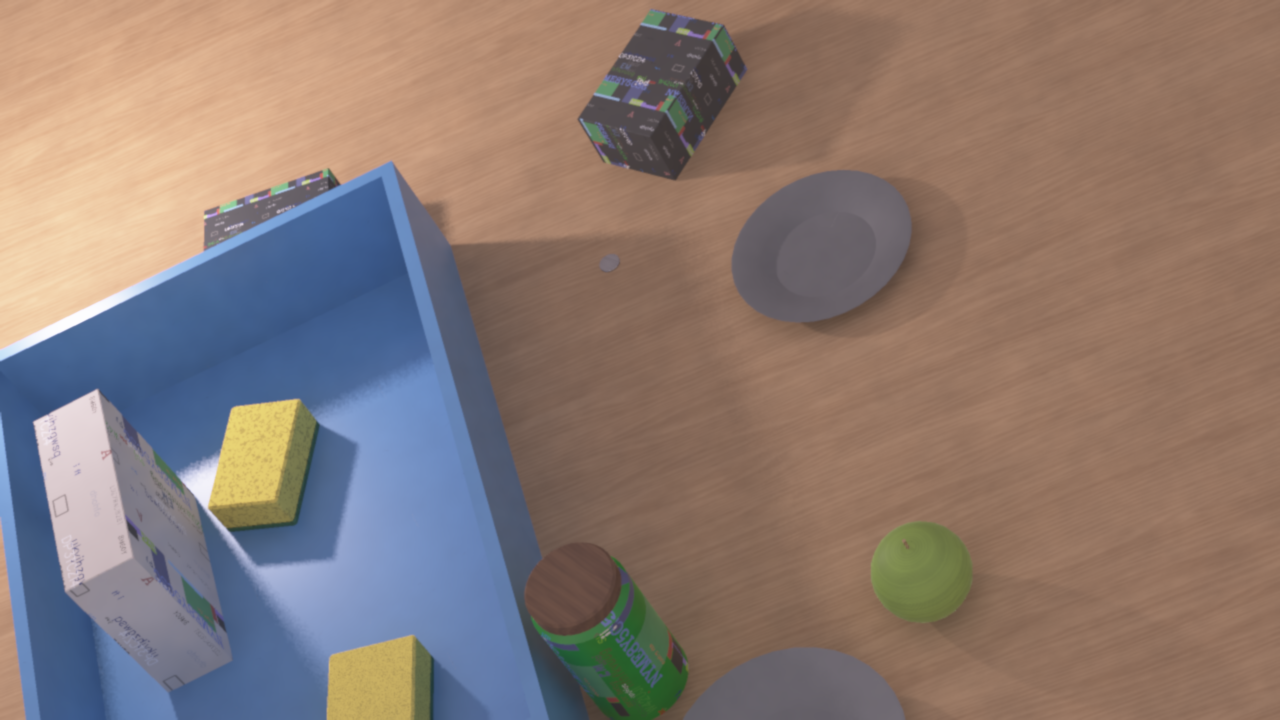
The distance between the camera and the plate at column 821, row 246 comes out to 8 feet.
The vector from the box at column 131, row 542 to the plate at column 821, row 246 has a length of 2 feet.
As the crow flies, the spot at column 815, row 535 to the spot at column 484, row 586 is 1 foot.
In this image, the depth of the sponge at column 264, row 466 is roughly 8 feet.
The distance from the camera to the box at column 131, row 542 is 7 feet.
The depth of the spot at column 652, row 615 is 7 feet.
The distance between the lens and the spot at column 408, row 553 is 7 feet.
